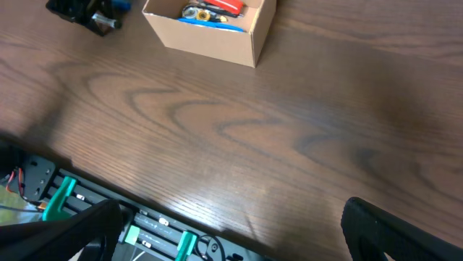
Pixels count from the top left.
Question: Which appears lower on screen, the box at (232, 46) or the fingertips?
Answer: the fingertips

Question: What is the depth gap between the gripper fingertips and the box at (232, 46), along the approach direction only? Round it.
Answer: 34 centimeters

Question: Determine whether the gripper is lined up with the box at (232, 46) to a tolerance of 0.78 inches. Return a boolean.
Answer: false

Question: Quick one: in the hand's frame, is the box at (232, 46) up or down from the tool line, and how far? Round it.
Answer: 3 centimeters up

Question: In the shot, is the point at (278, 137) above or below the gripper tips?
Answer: above

